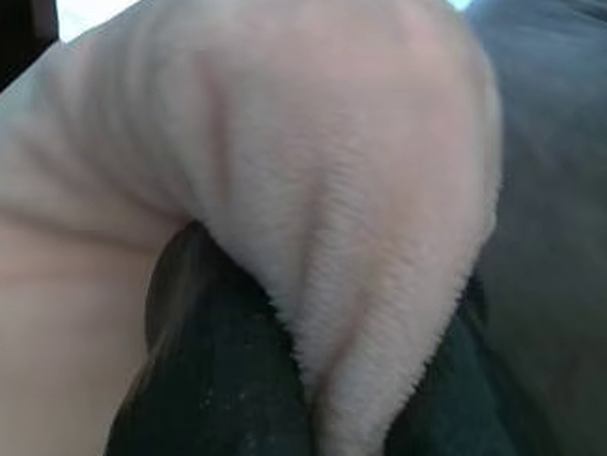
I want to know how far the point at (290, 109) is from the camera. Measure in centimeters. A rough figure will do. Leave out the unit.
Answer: 7
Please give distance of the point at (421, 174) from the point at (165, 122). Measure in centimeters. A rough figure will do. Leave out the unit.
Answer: 3
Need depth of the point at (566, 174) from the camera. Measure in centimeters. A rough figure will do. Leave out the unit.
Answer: 42
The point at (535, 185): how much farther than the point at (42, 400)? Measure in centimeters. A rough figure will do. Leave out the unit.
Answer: 30
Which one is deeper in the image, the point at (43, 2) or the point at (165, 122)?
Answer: point at (43, 2)
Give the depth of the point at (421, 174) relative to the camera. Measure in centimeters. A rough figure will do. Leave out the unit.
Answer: 6
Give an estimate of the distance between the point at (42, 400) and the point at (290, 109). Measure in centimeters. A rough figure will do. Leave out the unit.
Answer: 7
